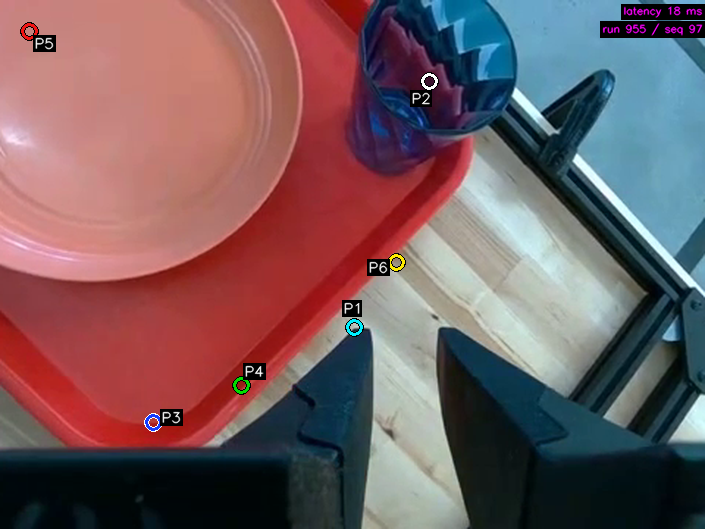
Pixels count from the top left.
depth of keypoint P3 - 12.3 in.
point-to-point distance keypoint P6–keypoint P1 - 2.3 in.
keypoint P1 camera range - 13.6 in.
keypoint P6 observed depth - 14.1 in.
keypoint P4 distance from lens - 12.1 in.
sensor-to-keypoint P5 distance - 12.6 in.
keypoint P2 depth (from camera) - 12.3 in.
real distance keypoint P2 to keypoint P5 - 10.6 in.
